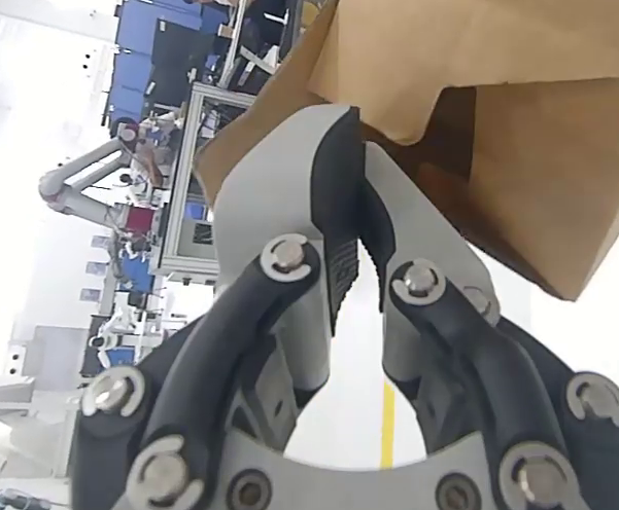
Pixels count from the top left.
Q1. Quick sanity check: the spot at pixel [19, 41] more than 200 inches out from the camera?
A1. Yep.

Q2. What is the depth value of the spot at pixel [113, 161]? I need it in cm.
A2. 360.5 centimeters.

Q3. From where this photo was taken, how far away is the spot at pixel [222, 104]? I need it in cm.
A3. 343.3 centimeters.

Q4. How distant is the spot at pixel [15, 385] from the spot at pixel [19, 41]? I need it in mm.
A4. 5291 millimeters.

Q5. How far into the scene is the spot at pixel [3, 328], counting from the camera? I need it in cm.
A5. 814.7 centimeters.

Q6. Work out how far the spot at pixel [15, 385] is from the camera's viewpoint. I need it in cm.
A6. 828.8 centimeters.

